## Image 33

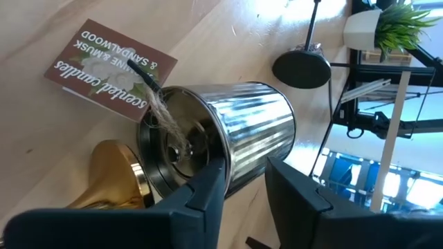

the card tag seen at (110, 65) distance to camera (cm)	11.0
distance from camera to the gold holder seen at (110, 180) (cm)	10.0
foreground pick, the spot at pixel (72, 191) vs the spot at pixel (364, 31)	spot at pixel (72, 191)
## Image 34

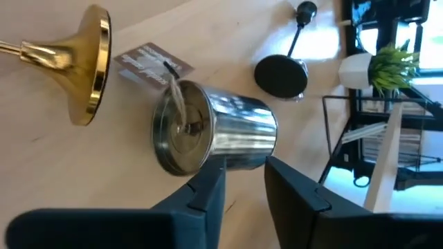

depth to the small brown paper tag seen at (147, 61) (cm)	19.2
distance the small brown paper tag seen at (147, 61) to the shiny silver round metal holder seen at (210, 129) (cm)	8.9
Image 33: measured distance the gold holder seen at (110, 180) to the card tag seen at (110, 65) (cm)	5.5
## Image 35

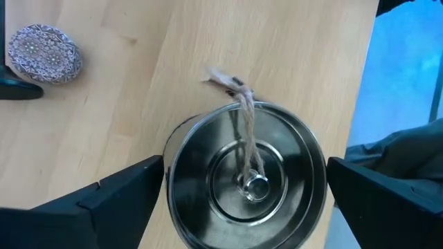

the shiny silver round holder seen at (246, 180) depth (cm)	10.2
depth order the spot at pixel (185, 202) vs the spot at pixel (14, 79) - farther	spot at pixel (14, 79)
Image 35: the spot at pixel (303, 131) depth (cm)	11.2
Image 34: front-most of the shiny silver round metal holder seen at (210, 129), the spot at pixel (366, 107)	shiny silver round metal holder seen at (210, 129)
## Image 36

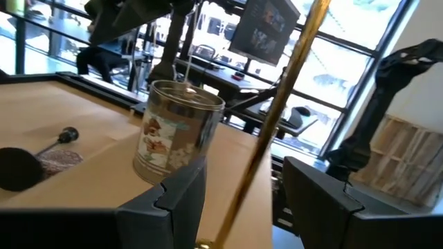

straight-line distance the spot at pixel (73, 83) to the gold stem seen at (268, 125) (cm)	87.6
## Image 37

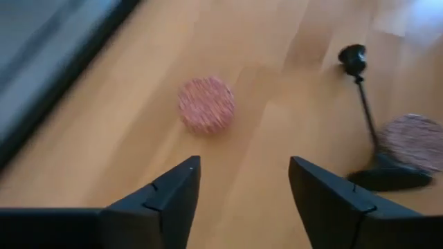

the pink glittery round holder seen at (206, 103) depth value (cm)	24.0
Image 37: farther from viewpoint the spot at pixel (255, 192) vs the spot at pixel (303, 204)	spot at pixel (255, 192)
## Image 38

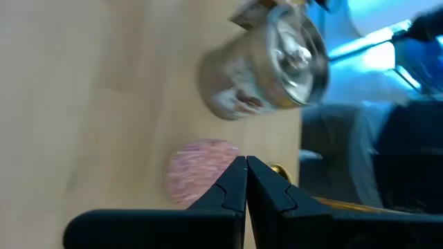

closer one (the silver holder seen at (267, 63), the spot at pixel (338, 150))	silver holder seen at (267, 63)
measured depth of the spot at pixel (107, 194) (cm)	29.1
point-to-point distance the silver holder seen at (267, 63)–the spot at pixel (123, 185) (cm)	25.4
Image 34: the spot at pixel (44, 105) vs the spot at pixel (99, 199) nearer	spot at pixel (44, 105)
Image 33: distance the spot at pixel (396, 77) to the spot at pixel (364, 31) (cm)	25.2
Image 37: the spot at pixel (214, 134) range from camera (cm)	26.6
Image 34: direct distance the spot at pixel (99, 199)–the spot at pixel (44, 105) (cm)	7.9
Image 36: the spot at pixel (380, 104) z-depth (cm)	57.6
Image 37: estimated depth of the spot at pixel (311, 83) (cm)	29.1
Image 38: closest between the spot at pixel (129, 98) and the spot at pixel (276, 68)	spot at pixel (276, 68)
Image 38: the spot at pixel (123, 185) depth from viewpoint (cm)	30.4
